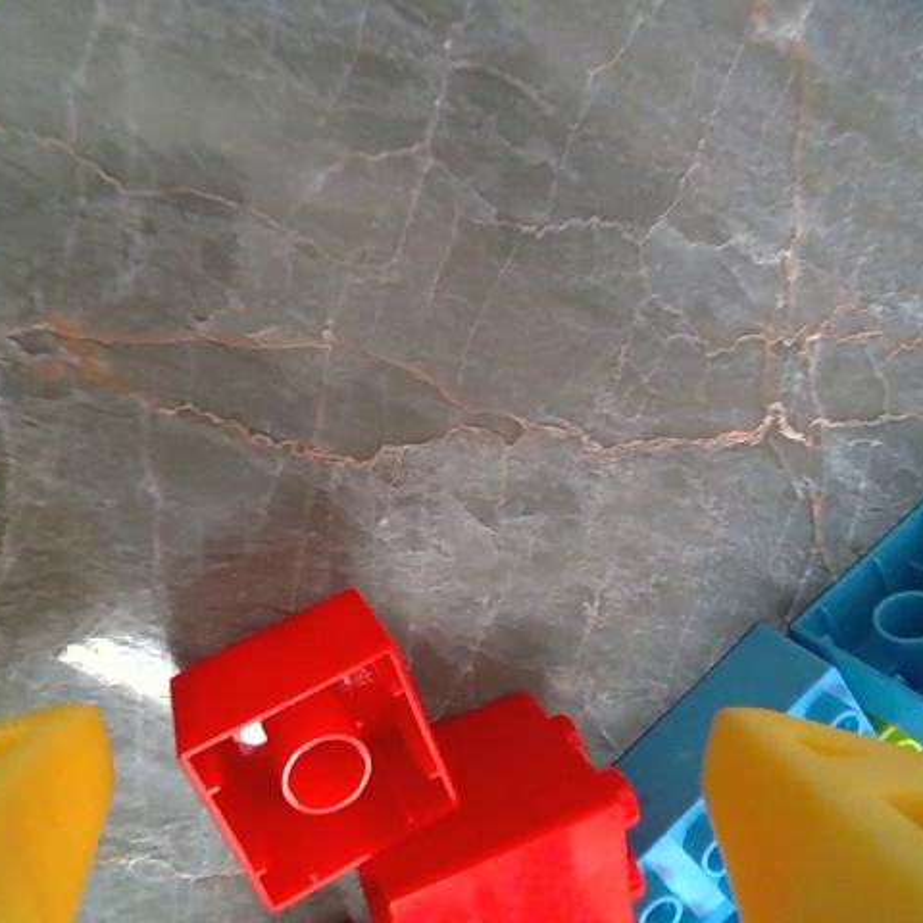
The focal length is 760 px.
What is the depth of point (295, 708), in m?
0.106
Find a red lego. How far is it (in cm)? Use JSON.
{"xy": [304, 748], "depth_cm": 10.4}
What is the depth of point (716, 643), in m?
0.156
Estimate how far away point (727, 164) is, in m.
0.127
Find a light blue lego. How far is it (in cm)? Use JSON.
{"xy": [920, 625], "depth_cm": 15.0}
